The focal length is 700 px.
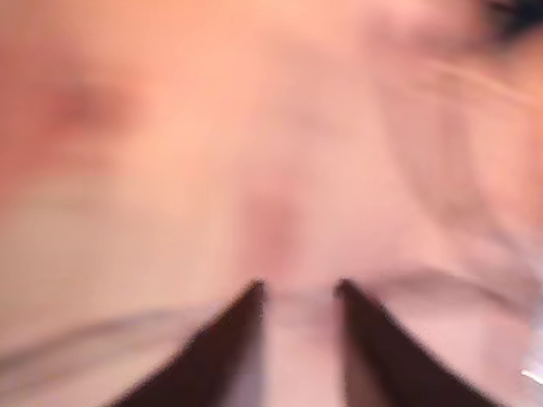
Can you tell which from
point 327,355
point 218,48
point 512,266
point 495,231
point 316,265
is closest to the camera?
point 218,48

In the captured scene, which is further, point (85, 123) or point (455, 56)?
point (455, 56)

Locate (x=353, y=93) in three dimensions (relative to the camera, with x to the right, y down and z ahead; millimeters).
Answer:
(35, -47, 299)

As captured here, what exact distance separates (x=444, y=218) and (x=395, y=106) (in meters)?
0.097

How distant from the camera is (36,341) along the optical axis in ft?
0.681

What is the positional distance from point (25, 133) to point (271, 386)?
16.4 centimetres

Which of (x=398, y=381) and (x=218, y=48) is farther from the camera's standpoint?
(x=218, y=48)

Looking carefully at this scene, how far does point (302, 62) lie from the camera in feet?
0.877

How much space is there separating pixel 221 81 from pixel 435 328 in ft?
0.809

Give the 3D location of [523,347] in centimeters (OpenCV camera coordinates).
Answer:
(20.0, 11.4, 56.0)

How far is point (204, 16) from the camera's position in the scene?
224mm

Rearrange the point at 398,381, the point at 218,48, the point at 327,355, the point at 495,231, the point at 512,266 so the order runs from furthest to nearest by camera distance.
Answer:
the point at 512,266 → the point at 495,231 → the point at 327,355 → the point at 218,48 → the point at 398,381

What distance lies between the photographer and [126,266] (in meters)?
0.226

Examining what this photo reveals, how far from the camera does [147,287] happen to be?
23.5cm

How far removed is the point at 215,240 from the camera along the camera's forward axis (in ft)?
0.837

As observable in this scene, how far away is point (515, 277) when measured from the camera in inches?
20.09

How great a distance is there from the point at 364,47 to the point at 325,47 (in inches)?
1.11

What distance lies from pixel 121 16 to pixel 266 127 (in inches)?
3.05

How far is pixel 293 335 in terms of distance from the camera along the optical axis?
30.8 centimetres

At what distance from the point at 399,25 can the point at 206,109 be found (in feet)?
0.400

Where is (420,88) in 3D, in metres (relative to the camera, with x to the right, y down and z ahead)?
(0.074, -0.057, 0.341)

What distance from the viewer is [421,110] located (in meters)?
0.348
